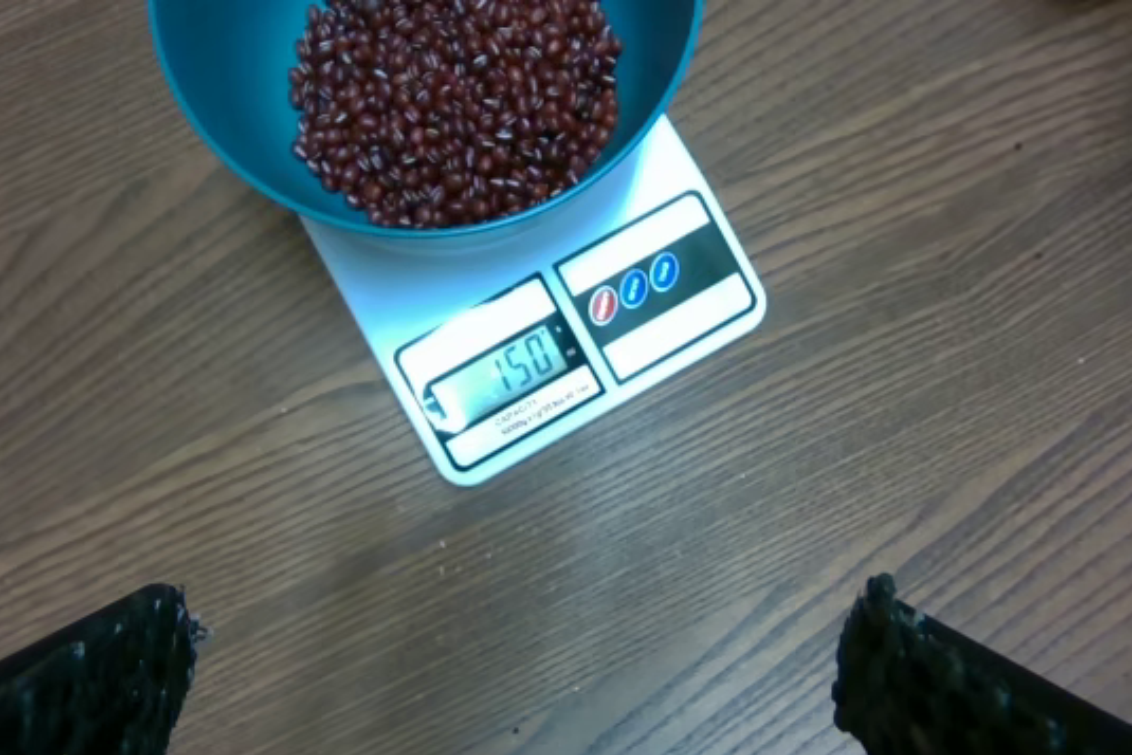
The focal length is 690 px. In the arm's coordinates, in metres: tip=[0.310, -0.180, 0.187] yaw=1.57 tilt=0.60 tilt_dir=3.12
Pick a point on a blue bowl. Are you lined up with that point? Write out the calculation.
Blue bowl: at (221, 39)
Where the gripper would land if lowered straight down: (518, 528)
Offset right in the picture ≈ -0.102 m
Offset up in the picture ≈ 0.165 m
Picture right, in the arm's axes = (cos(yaw), sin(yaw)) = (cos(1.57), sin(1.57)) = (0.001, 1.000)
Picture up, in the arm's axes = (-sin(yaw), cos(yaw)) = (-1.000, 0.001)
Move = offset right × picture right + offset up × picture up = -0.102 × (0.001, 1.000) + 0.165 × (-1.000, 0.001) = (-0.165, -0.102) m
Target = tip + move = (0.310, -0.180) + (-0.165, -0.102) = (0.145, -0.282) m
Length of the move = √((-0.165)² + (-0.102)²) = 0.194 m
Lined up (within 0.02 m)? 0.194 ≥ 0.02, so no
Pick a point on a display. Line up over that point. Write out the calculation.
Display: at (521, 362)
Where the gripper would land if lowered straight down: (518, 528)
Offset right in the picture ≈ 0.001 m
Offset up in the picture ≈ 0.066 m
Picture right, in the arm's axes = (cos(yaw), sin(yaw)) = (cos(1.57), sin(1.57)) = (0.001, 1.000)
Picture up, in the arm's axes = (-sin(yaw), cos(yaw)) = (-1.000, 0.001)
Move = offset right × picture right + offset up × picture up = 0.001 × (0.001, 1.000) + 0.066 × (-1.000, 0.001) = (-0.066, 0.001) m
Target = tip + move = (0.310, -0.180) + (-0.066, 0.001) = (0.244, -0.179) m
Length of the move = √((-0.066)² + 0.001²) = 0.066 m
Lined up before moving (within 0.02 m)? 0.066 ≥ 0.02, so no
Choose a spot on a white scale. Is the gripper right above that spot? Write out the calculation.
White scale: at (532, 318)
Where the gripper would land if lowered straight down: (518, 528)
Offset right in the picture ≈ 0.005 m
Offset up in the picture ≈ 0.084 m
Picture right, in the arm's axes = (cos(yaw), sin(yaw)) = (cos(1.57), sin(1.57)) = (0.001, 1.000)
Picture up, in the arm's axes = (-sin(yaw), cos(yaw)) = (-1.000, 0.001)
Move = offset right × picture right + offset up × picture up = 0.005 × (0.001, 1.000) + 0.084 × (-1.000, 0.001) = (-0.084, 0.005) m
Target = tip + move = (0.310, -0.180) + (-0.084, 0.005) = (0.226, -0.175) m
Length of the move = √((-0.084)² + 0.005²) = 0.084 m
Lined up (within 0.02 m)? 0.084 ≥ 0.02, so no
